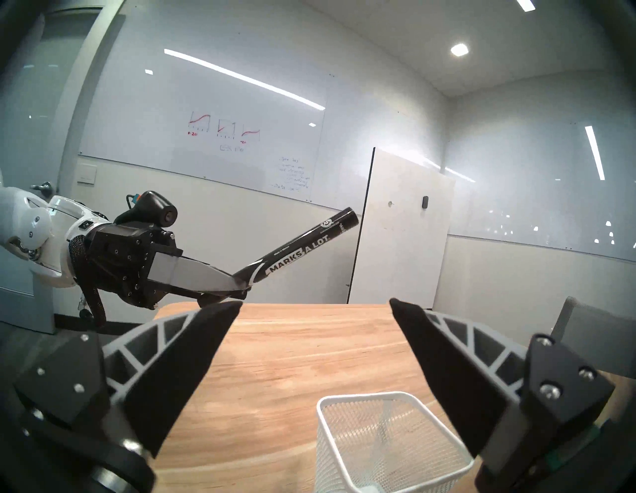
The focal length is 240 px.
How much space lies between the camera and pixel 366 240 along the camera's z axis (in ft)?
7.076

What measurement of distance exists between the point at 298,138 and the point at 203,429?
209.4 cm

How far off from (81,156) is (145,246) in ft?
6.207

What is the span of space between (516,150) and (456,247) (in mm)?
1213

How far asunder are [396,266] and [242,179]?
1626mm

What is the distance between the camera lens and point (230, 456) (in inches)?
8.34

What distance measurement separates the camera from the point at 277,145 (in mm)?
1952

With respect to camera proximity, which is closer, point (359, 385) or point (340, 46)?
point (359, 385)

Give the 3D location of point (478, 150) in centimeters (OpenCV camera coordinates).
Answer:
(188.9, -103.3, 256.0)

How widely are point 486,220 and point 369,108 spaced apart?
1.704m

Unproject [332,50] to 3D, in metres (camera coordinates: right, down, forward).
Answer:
(0.169, -1.781, 2.074)

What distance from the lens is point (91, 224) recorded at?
0.223m

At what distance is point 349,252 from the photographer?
2.422 metres

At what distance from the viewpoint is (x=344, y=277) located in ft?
7.942

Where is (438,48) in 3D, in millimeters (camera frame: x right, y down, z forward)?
(1264, -1948, 2105)

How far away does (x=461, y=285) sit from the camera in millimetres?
2540

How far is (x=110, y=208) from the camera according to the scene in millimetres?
1455

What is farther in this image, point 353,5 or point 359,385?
point 353,5

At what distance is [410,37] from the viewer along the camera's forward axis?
6.763 feet

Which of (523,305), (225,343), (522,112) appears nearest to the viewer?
(225,343)

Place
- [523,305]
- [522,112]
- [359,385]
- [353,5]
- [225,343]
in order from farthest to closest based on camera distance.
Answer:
1. [522,112]
2. [523,305]
3. [353,5]
4. [225,343]
5. [359,385]

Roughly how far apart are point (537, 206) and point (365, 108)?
1910 mm

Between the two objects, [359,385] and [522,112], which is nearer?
[359,385]
